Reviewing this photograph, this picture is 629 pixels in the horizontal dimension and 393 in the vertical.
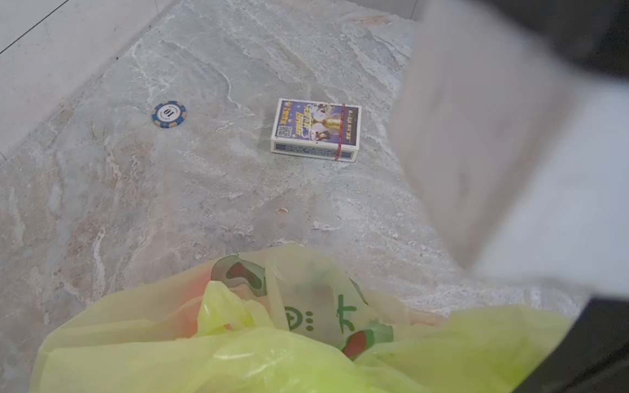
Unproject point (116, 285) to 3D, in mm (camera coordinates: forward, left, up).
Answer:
(286, 173, -72)

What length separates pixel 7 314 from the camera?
0.255 m

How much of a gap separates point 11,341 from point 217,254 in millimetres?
187

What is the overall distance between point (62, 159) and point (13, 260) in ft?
0.386

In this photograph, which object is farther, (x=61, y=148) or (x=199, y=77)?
(x=199, y=77)

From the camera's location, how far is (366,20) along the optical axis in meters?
0.539

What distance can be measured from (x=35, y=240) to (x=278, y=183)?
0.241 m

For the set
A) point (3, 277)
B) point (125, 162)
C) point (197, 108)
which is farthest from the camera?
point (197, 108)

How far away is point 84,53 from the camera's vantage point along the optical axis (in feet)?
1.419

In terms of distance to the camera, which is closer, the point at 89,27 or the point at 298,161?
the point at 298,161

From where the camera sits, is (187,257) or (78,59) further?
(78,59)

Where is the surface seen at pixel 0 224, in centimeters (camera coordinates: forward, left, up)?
(30.1, 30.6, -2.1)

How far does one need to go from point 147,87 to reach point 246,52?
0.132m

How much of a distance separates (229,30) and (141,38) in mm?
118

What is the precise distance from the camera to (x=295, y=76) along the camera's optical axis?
46.4cm

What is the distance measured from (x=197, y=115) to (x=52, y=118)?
0.561ft

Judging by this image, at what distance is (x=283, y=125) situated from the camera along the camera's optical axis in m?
0.402

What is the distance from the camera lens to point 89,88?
0.418 m

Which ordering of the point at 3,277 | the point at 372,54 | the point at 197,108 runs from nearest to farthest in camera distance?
1. the point at 3,277
2. the point at 197,108
3. the point at 372,54

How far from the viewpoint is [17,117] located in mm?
370

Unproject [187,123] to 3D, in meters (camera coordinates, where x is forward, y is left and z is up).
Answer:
(0.403, 0.144, 0.077)

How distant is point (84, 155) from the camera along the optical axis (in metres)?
0.360

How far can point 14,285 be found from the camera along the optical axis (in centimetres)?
27.0
